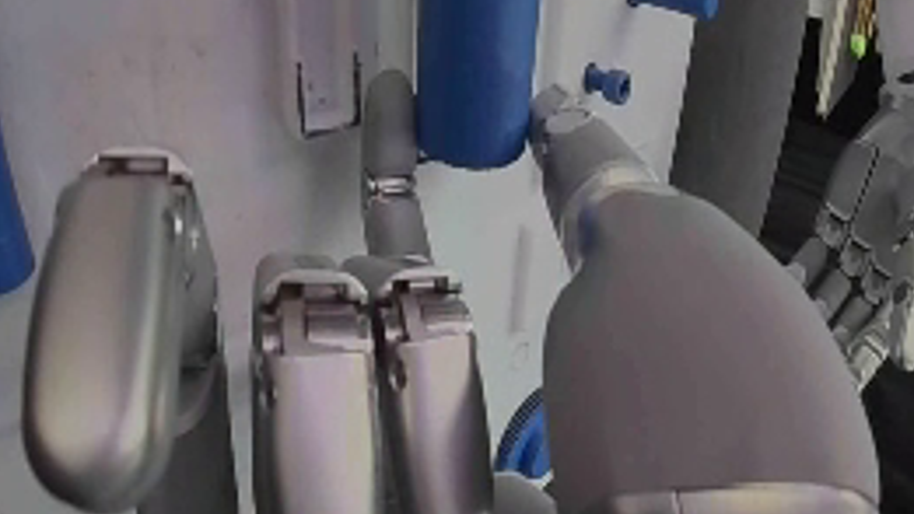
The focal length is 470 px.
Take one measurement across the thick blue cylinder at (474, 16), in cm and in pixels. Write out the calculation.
Real size ≈ 3.1 cm
Opposite edges: (418, 15), (537, 19)
Size in the image = √((537 − 418)² + (19 − 15)²) = 119 px
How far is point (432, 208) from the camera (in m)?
0.18
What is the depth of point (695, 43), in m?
0.32
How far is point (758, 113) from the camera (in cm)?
48.9
